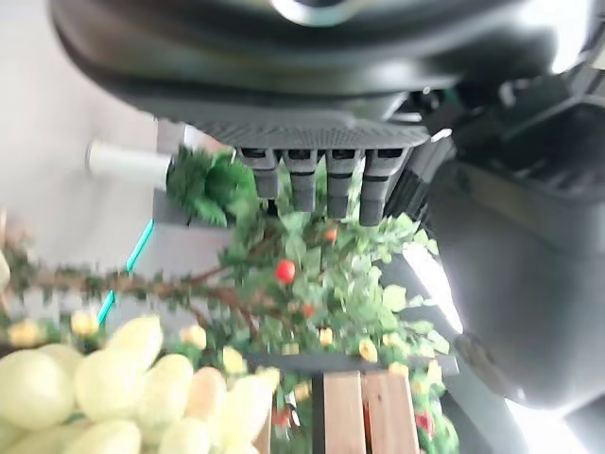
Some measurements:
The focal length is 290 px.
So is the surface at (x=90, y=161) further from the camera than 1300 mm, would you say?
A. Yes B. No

A

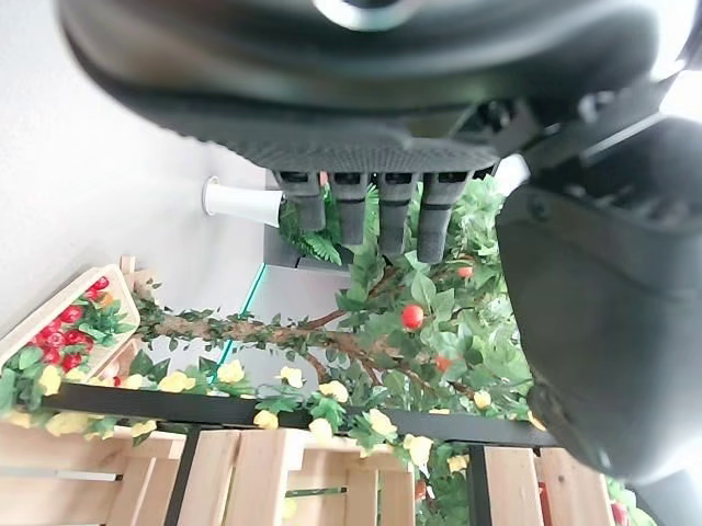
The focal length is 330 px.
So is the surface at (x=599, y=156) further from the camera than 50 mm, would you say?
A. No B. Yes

B

